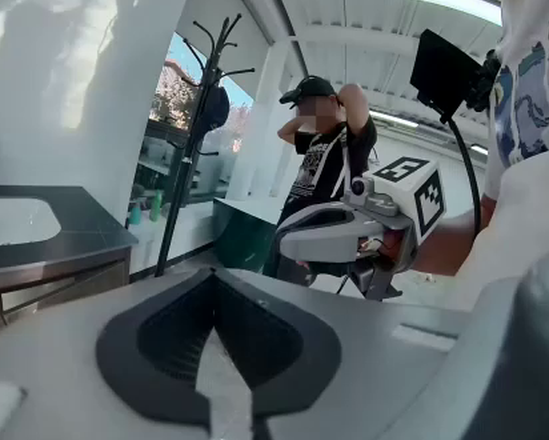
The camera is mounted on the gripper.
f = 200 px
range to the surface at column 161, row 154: 50 in
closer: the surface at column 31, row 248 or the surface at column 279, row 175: the surface at column 31, row 248
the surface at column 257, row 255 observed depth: 66 in
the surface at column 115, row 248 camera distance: 17 in
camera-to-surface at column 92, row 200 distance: 22 in
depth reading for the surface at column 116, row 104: 23 in
